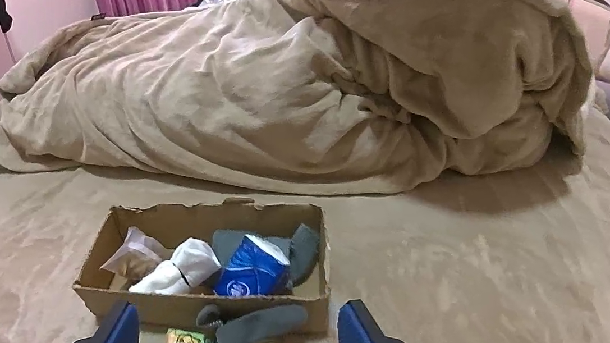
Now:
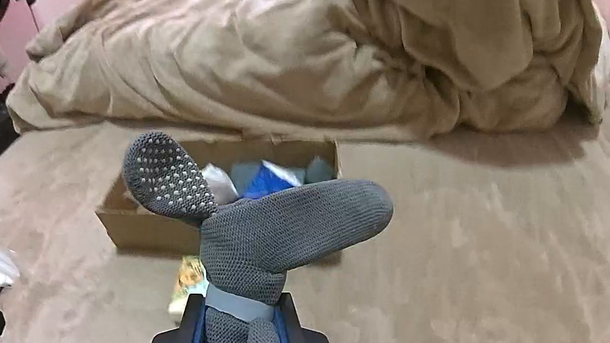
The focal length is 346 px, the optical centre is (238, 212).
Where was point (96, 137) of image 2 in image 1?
[69, 185]
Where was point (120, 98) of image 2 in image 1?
[94, 146]
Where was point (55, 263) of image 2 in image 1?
[33, 330]
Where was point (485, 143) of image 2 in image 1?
[471, 189]
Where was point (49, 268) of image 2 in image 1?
[26, 335]
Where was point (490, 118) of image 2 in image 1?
[476, 163]
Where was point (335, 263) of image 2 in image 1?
[322, 335]
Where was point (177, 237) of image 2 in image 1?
[158, 314]
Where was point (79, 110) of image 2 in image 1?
[51, 155]
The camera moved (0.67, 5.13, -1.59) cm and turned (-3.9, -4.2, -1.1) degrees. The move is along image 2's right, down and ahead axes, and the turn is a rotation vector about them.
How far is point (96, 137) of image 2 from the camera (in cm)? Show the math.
In image 1: (69, 185)
Lens distortion: too large to triangulate
Estimated depth ≈ 62.6 cm
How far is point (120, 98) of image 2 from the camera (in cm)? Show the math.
In image 1: (94, 146)
Lens distortion: too large to triangulate
Estimated depth ≈ 58.9 cm
